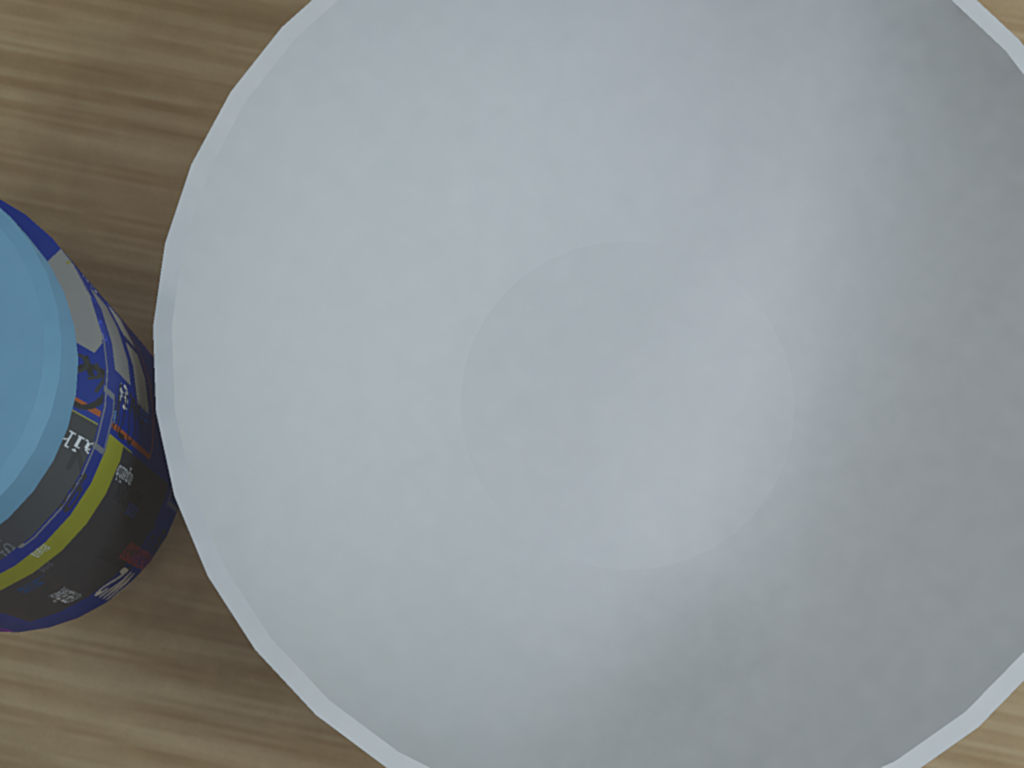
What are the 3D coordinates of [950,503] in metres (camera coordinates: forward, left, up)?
(0.357, -0.079, -0.022)

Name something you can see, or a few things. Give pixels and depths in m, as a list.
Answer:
- bowl (613, 377): 0.381 m

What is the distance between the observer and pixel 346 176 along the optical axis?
0.36 meters

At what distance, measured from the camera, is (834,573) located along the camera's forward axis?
1.200ft

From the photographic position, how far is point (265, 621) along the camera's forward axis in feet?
1.03

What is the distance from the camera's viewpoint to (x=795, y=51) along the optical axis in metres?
0.36

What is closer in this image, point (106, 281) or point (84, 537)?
point (84, 537)

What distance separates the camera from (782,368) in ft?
1.25

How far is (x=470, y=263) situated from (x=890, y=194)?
81 millimetres

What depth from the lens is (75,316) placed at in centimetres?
29.9

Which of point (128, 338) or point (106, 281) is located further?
point (106, 281)

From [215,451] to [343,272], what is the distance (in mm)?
51

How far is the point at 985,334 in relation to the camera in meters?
0.36

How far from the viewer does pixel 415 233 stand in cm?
37.7

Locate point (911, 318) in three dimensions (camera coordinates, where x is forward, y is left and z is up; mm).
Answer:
(371, -75, 12)

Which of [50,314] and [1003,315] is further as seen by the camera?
[1003,315]

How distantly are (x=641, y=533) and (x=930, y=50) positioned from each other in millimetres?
103

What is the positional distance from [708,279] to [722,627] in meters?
0.07
